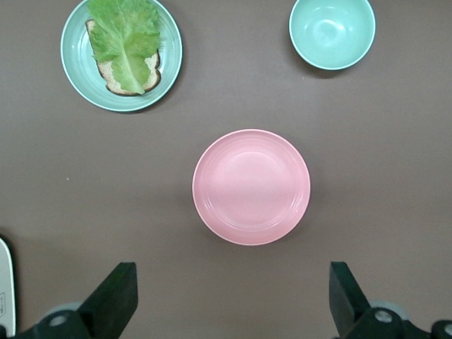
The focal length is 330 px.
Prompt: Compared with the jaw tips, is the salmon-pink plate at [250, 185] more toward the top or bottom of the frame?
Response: Top.

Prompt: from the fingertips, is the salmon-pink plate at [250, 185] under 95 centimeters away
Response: Yep.

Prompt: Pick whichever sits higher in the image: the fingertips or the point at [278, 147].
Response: The point at [278, 147].

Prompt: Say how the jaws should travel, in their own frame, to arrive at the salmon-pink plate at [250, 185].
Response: Right: 0.3 centimeters, down: 4.2 centimeters, forward: 39.9 centimeters.

